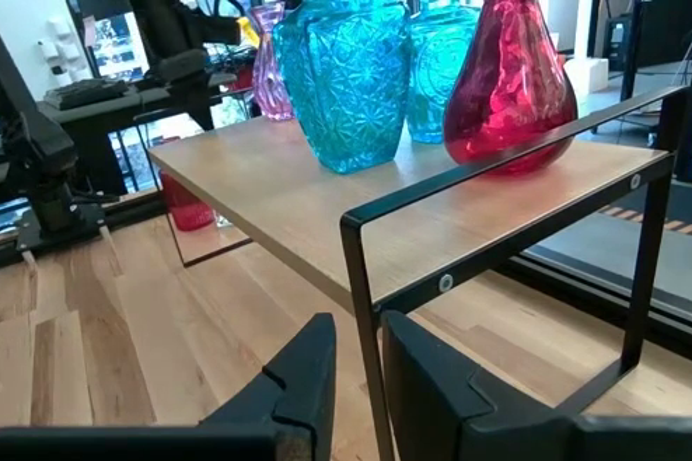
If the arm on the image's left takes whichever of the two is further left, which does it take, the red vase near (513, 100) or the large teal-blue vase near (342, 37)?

the large teal-blue vase

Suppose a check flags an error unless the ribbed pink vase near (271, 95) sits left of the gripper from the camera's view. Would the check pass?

yes

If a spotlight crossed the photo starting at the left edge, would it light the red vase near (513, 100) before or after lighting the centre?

after

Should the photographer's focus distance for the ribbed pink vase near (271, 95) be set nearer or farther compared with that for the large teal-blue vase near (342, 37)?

farther

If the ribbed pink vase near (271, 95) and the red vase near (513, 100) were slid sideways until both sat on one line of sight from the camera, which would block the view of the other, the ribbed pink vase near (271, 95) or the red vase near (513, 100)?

the red vase

